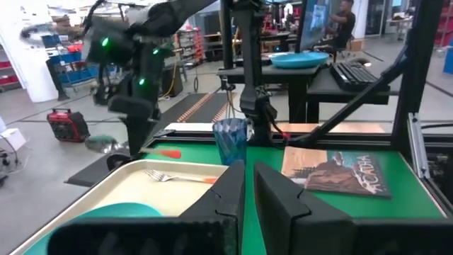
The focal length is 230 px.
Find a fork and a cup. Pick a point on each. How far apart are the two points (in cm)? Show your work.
Fork: at (161, 177), depth ≈ 59.5 cm
Cup: at (228, 127), depth ≈ 61.1 cm
Offset in the image plane ≈ 21.8 cm
Depth offset = 61.1 − 59.5 = 1.6 cm
Distance = √(offset in the image plane² + depth offset²) = √(21.8² + 1.6²) = 21.9 cm
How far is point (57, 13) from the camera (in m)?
4.890
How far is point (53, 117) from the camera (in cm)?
315.8
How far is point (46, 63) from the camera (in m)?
4.990
